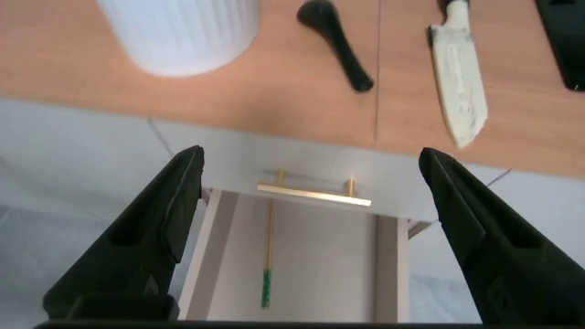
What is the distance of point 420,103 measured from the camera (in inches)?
12.78

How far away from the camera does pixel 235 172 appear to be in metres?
0.426

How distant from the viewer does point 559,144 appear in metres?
0.308

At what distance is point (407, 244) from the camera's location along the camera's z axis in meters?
0.532

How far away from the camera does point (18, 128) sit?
0.395 m

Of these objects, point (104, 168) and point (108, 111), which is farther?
point (104, 168)

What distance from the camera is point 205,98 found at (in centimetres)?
31.3

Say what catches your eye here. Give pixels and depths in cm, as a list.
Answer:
- black spoon (338, 41): 33.4 cm
- white knife (457, 78): 33.1 cm
- white ribbed holder (178, 33): 26.5 cm

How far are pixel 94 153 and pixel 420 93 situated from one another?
1.457 ft

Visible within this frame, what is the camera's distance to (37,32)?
14.07 inches

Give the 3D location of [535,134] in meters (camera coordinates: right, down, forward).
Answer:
(0.255, -0.029, 0.311)

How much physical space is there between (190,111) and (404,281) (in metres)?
0.431

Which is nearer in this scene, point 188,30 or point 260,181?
point 188,30

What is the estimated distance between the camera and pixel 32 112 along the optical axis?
351 millimetres

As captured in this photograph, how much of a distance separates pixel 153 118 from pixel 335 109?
18.9 cm

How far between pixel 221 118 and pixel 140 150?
171 millimetres

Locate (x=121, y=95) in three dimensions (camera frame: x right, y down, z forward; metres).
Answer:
(-0.178, -0.071, 0.312)
